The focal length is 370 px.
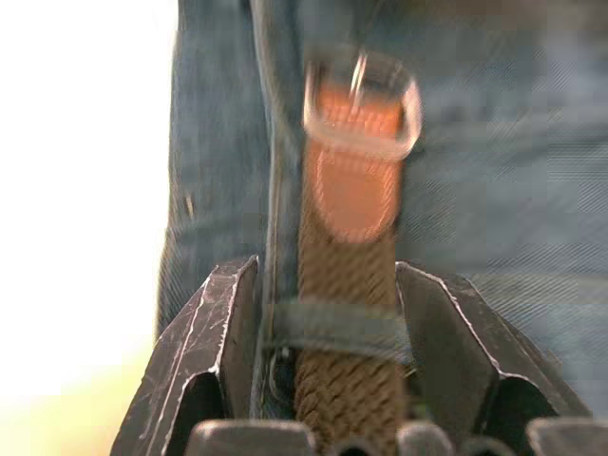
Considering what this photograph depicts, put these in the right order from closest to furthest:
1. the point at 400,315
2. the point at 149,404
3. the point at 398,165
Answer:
the point at 149,404 → the point at 400,315 → the point at 398,165

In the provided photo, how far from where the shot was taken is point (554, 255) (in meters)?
0.133

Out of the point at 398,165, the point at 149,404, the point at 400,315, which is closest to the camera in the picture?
the point at 149,404

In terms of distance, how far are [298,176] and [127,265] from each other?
0.064m

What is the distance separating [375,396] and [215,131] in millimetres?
107

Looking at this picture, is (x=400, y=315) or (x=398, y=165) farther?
(x=398, y=165)

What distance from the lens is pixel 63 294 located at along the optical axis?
118 mm

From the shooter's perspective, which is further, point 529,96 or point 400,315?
point 529,96

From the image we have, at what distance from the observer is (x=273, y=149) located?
133 mm

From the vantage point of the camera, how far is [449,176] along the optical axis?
0.466 ft

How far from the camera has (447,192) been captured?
0.140 metres

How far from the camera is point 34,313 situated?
0.115 meters

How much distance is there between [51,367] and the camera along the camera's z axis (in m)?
0.108

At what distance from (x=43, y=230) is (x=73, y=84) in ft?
0.245

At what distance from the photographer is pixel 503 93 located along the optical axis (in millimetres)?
155

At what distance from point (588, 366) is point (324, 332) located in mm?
88

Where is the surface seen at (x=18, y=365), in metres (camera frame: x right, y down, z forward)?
(-0.083, 0.041, 0.108)

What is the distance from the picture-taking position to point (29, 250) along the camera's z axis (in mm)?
125

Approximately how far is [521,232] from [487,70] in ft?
0.235

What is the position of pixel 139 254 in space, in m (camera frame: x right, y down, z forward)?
(-0.055, 0.010, 0.125)

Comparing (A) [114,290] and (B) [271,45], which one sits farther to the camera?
(B) [271,45]

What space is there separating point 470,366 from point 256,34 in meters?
0.145

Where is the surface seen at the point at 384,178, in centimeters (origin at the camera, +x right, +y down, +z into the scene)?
(2.7, -1.6, 12.9)
